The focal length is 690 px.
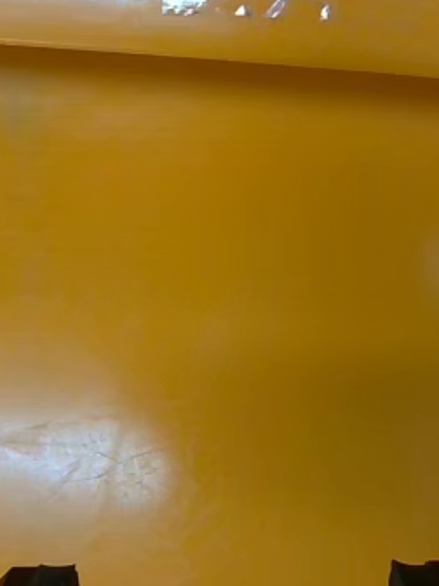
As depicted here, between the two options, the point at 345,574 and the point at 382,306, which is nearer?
the point at 382,306

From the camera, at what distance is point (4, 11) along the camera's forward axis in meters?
0.127

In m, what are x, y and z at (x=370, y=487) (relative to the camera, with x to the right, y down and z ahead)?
(0.054, 0.070, 0.247)

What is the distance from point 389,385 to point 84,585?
139 mm

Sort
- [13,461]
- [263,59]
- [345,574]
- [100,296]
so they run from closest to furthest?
[263,59], [100,296], [13,461], [345,574]

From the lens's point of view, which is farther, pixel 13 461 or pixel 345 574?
pixel 345 574

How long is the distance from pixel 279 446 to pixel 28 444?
8.6 centimetres

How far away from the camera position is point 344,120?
195 millimetres

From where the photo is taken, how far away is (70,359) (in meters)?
0.226

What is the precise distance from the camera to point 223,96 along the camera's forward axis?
19.2 cm

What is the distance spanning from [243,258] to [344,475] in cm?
9.0

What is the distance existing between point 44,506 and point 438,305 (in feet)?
0.508

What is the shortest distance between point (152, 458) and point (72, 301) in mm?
64

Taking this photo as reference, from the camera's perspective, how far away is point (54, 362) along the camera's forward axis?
22.7 cm

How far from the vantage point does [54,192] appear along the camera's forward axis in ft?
0.668

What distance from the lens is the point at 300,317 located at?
0.721ft

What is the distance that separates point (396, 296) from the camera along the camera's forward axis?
217mm

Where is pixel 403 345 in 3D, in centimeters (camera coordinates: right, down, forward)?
(6.0, 1.7, 22.4)

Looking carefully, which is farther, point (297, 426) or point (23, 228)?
point (297, 426)

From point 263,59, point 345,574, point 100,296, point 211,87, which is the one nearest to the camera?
point 263,59

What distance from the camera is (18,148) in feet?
0.651

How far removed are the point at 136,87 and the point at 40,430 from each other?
0.120 meters

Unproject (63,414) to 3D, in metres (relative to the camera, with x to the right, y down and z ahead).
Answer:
(-0.053, 0.041, 0.235)
